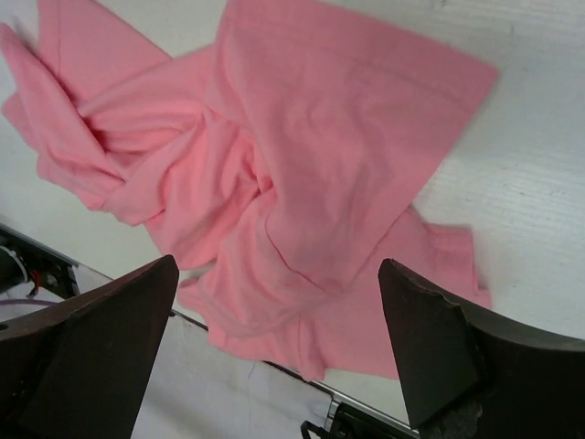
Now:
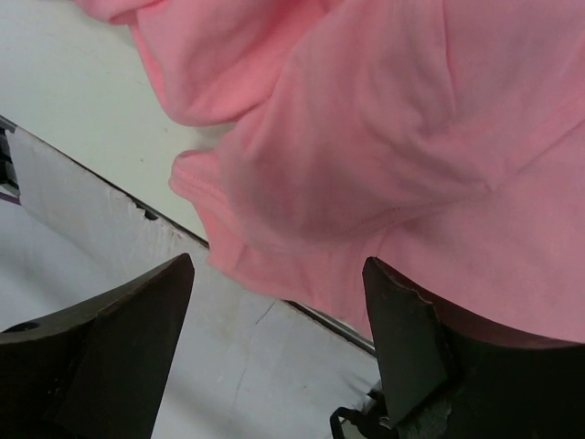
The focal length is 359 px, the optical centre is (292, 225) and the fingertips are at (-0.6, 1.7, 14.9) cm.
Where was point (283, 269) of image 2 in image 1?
[254, 342]
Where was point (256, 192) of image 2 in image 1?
[222, 301]
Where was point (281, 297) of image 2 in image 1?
[257, 359]
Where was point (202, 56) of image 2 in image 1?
[182, 241]
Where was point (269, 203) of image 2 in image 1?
[231, 305]
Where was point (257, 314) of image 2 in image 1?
[247, 371]
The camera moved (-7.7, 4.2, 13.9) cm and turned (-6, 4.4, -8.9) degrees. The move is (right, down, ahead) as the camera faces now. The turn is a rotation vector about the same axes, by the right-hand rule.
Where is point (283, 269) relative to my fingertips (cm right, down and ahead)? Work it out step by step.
Same point in image 1: (254, 342)
Lens distortion: small
Corrected for the turn = (254, 342) rotated by (6, -4.4, 8.9) degrees = (213, 294)
Parallax in x = 213 − 283 = -70 px
Pixels from centre = 213 − 292 = -79 px
Depth = (focal length × move right − pixels from centre × move ahead) ÷ parallax = (359 × (-7.7) − (-79) × 13.9) ÷ (-70) = (-2764.3 − (-1098.1)) ÷ (-70) = -1666.2 ÷ (-70) = 23.8 cm
Right of the camera = (x − centre x) × depth ÷ focal length = (283 − 292) × 23.8 ÷ 359 = -0.6 cm
Down from the camera = (y − centre y) × depth ÷ focal length = (269 − 225) × 23.8 ÷ 359 = 2.9 cm
From the fingertips = (right, down, depth) − fingertips = (-0.6, 2.9, 23.8) − (-0.6, 1.7, 14.9) = (0.0, 1.2, 8.9) cm
Is that point where the fingertips would close? no
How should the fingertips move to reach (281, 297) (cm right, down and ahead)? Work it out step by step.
Same point in image 1: (257, 359)
Lens distortion: small
Corrected for the turn = (257, 359) rotated by (6, -4.4, 8.9) degrees = (213, 310)
Parallax in x = 213 − 281 = -68 px
Pixels from centre = 213 − 292 = -79 px
Depth = (focal length × move right − pixels from centre × move ahead) ÷ parallax = (359 × (-7.7) − (-79) × 13.9) ÷ (-68) = (-2764.3 − (-1098.1)) ÷ (-68) = -1666.2 ÷ (-68) = 24.5 cm
Right of the camera = (x − centre x) × depth ÷ focal length = (281 − 292) × 24.5 ÷ 359 = -0.8 cm
Down from the camera = (y − centre y) × depth ÷ focal length = (297 − 225) × 24.5 ÷ 359 = 4.9 cm
From the fingertips = (right, down, depth) − fingertips = (-0.8, 4.9, 24.5) − (-0.6, 1.7, 14.9) = (-0.2, 3.2, 9.6) cm
Is that point where the fingertips would close? no
